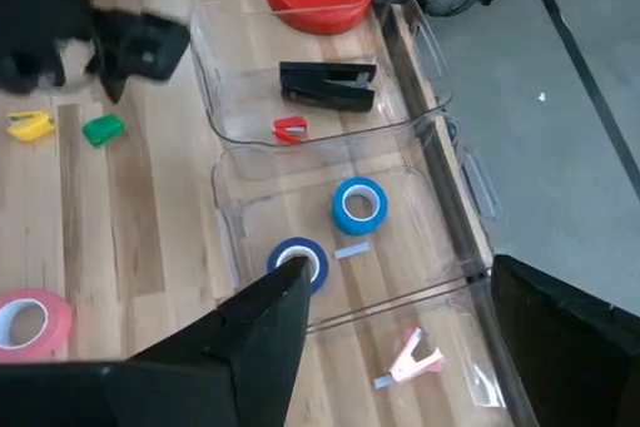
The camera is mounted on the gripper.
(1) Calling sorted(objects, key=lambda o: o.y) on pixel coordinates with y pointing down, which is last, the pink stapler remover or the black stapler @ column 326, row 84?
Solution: the pink stapler remover
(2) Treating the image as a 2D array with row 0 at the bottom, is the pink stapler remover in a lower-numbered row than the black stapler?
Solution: yes
